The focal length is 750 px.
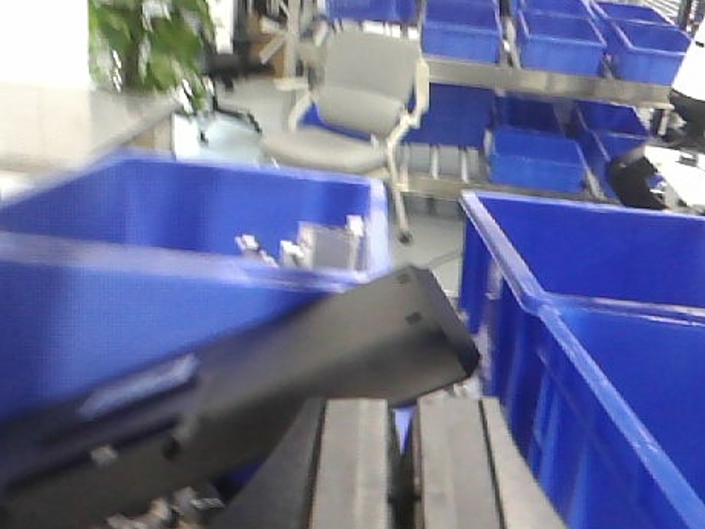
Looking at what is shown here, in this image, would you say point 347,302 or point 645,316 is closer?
point 347,302

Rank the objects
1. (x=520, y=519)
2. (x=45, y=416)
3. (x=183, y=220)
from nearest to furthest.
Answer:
(x=520, y=519) < (x=45, y=416) < (x=183, y=220)

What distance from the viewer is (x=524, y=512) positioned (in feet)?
0.293

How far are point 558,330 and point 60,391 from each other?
1.189 feet

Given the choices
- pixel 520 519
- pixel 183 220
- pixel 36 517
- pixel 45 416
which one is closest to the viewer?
pixel 520 519

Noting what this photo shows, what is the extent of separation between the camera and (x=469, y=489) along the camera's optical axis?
0.093 meters

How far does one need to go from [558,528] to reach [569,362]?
43.0cm

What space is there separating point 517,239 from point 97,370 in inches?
23.08

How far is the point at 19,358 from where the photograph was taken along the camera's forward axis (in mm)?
563

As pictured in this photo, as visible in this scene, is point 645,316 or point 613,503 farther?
point 645,316

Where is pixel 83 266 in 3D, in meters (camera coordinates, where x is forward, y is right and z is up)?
(0.544, -0.188, -0.001)

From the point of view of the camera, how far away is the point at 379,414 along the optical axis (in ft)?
0.354

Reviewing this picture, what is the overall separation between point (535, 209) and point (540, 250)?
0.182ft

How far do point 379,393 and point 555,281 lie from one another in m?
0.650

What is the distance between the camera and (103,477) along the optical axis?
0.417 metres

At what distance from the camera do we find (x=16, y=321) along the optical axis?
0.553 m

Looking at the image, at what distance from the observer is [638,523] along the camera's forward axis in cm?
40.5

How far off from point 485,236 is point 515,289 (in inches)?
6.96

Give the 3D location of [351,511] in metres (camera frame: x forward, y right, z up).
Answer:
(0.089, 0.000, -0.028)

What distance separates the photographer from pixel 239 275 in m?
0.538

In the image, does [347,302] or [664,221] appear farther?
[664,221]

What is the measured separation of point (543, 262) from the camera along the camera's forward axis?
3.252ft

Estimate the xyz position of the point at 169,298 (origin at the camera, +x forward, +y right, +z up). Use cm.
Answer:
(54.4, -12.9, -2.4)
